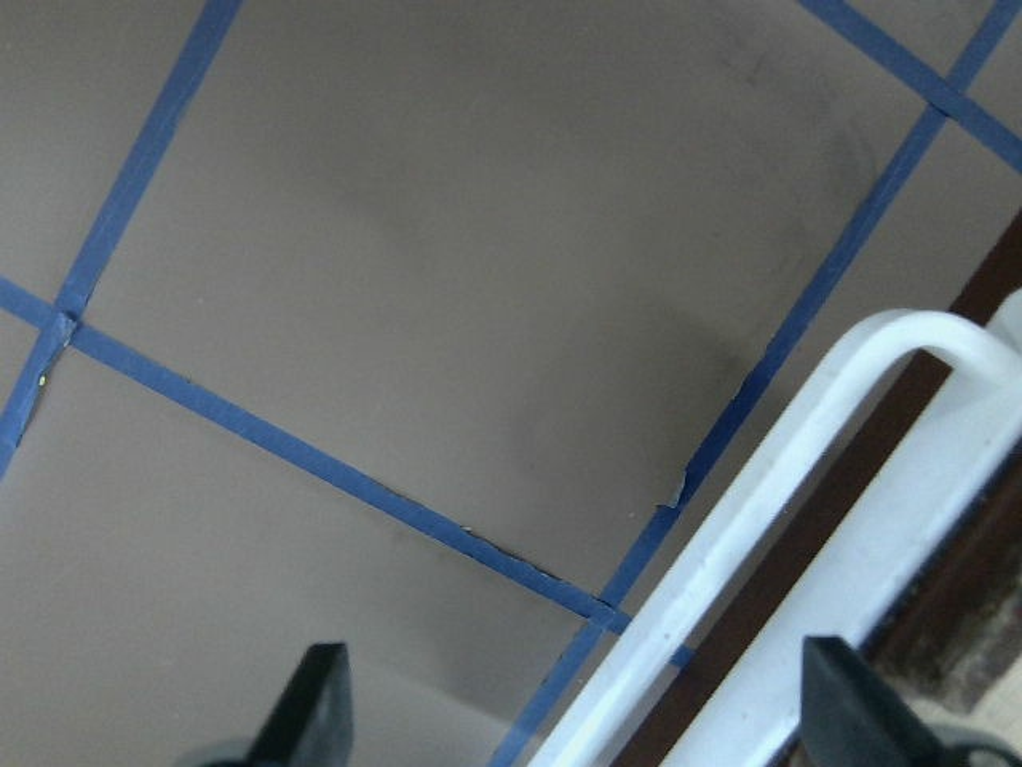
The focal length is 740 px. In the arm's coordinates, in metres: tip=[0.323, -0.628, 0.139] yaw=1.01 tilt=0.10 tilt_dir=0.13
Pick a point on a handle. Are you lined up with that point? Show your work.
Handle: at (765, 510)
Going straight down, the gripper lands at: (522, 470)
Error right in the picture ≈ 0.041 m
Error up in the picture ≈ 0.032 m (measured in the arm's xy plane; from this camera angle, the point appears below the landing spot)
Picture right, in the arm's axes = (cos(yaw), sin(yaw)) = (cos(1.01), sin(1.01)) = (0.532, 0.847)
Picture up, in the arm's axes = (-sin(yaw), cos(yaw)) = (-0.847, 0.532)
Move = error right × picture right + error up × picture up = 0.041 × (0.532, 0.847) + 0.032 × (-0.847, 0.532) = (-0.005, 0.052) m
Target = tip + move = (0.323, -0.628) + (-0.005, 0.052) = (0.318, -0.576) m
Distance to move = √((-0.005)² + 0.052²) = 0.052 m
Lined up (within 0.02 m)? 0.052 ≥ 0.02, so no
